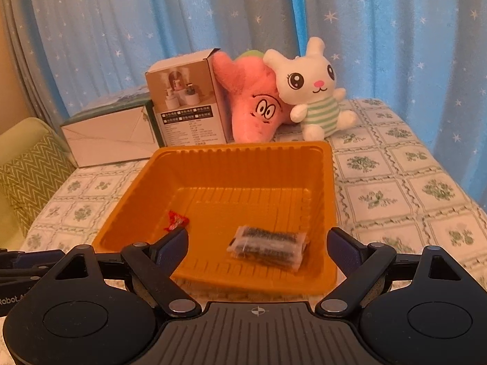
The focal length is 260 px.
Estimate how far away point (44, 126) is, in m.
1.054
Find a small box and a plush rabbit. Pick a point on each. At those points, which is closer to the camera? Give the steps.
Small box: pixel (188, 97), depth ≈ 47.6 cm
Plush rabbit: pixel (305, 81), depth ≈ 42.5 cm
Depths: 42.5 < 47.6
Closer: plush rabbit
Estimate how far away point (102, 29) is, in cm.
74.5
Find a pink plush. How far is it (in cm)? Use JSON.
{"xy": [259, 111], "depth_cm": 48.3}
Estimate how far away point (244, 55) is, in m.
0.494
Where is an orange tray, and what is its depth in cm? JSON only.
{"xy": [268, 186], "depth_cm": 38.5}
